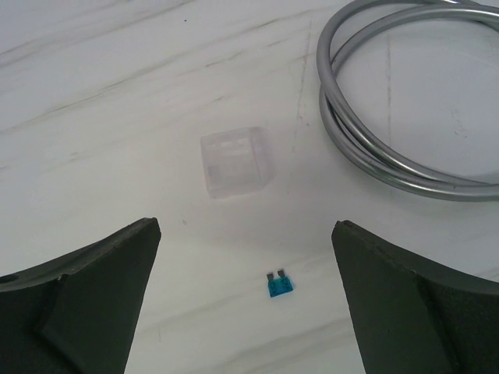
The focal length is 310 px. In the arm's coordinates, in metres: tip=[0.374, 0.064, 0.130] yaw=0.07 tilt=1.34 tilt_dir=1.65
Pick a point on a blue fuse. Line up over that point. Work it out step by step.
Blue fuse: at (279, 286)
Going straight down, the gripper lands at: (254, 273)
Offset right in the image ≈ 0.020 m
Offset up in the image ≈ -0.010 m
Image right, in the arm's axes = (cos(yaw), sin(yaw)) = (cos(0.07), sin(0.07)) = (0.998, 0.070)
Image up, in the arm's axes = (-sin(yaw), cos(yaw)) = (-0.070, 0.998)
Move = offset right × image right + offset up × image up = 0.020 × (0.998, 0.070) + (-0.010) × (-0.070, 0.998) = (0.021, -0.009) m
New position = tip + move = (0.374, 0.064) + (0.021, -0.009) = (0.395, 0.055) m
Distance to move = √(0.021² + (-0.009)²) = 0.023 m
Already lined up (within 0.02 m)? 0.023 ≥ 0.02, so no
